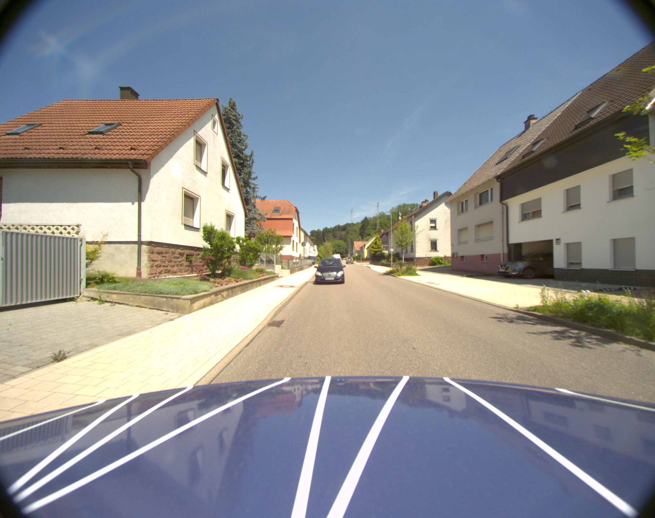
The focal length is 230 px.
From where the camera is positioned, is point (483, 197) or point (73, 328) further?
point (483, 197)

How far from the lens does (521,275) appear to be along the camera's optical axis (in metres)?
13.4

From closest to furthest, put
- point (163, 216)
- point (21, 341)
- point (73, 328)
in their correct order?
point (21, 341) → point (73, 328) → point (163, 216)

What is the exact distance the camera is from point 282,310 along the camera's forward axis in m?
7.29

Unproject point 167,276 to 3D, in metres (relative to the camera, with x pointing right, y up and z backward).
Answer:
(-5.97, -0.56, -8.54)

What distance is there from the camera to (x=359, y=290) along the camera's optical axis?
1173 cm

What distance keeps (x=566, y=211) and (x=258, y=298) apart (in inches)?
617

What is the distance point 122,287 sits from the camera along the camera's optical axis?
661cm

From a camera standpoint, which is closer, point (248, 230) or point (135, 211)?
point (135, 211)

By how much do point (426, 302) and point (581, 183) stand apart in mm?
10391

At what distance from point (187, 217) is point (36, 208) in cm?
426

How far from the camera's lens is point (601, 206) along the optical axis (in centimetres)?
1014

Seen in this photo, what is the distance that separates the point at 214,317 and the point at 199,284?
2.14m

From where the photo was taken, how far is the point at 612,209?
32.0 feet

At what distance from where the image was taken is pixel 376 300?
8792 mm

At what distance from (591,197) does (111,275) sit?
1968cm

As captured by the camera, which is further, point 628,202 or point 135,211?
point 628,202

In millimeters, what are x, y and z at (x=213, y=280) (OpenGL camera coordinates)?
(-5027, -812, -10057)

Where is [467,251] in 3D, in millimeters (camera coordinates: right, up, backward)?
(12251, 935, -20271)

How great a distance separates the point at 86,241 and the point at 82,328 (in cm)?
478

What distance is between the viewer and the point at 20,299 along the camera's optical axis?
4.50 m

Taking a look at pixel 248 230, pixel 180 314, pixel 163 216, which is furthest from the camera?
pixel 248 230

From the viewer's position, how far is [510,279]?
1414 cm
